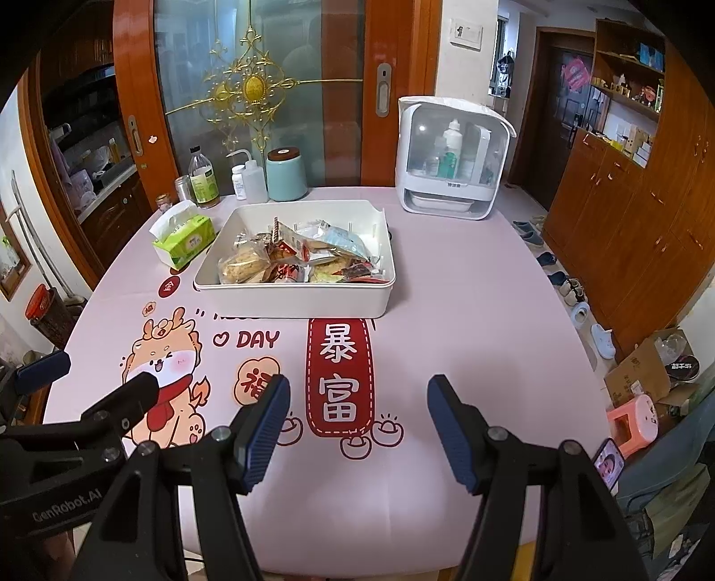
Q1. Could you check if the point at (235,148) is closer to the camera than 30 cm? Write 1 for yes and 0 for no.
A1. 0

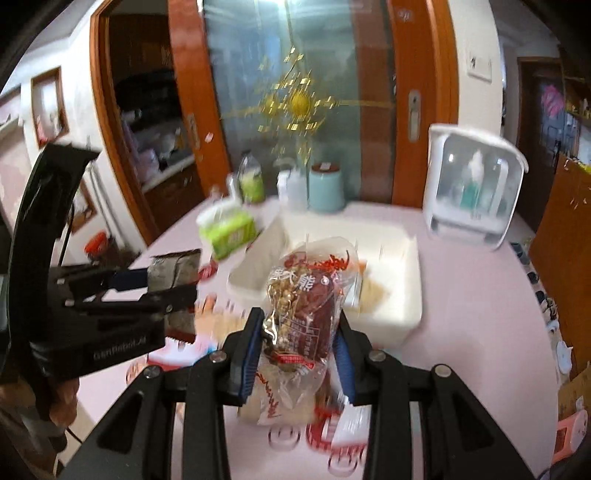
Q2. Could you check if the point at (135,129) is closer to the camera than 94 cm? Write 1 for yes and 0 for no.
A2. 0

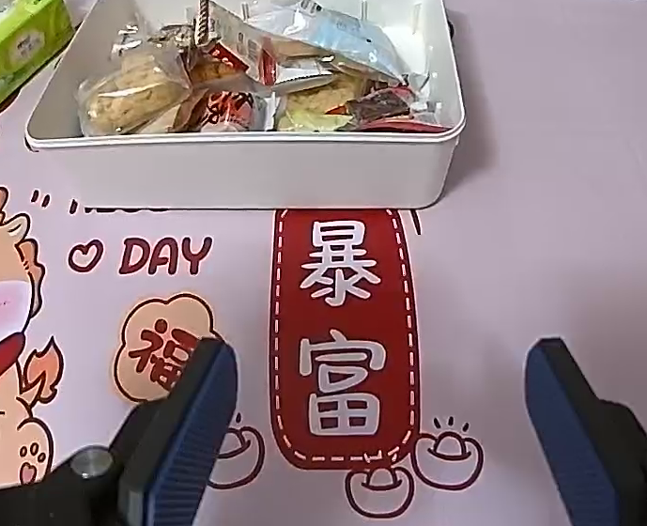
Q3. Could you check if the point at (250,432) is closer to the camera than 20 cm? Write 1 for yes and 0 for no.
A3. 0

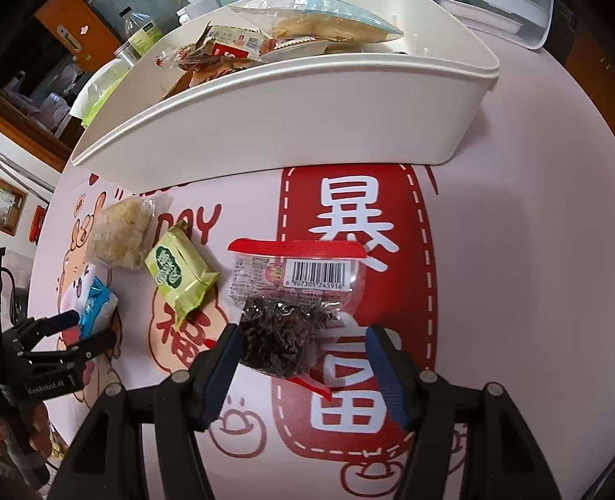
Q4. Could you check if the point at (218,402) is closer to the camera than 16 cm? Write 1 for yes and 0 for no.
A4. 1

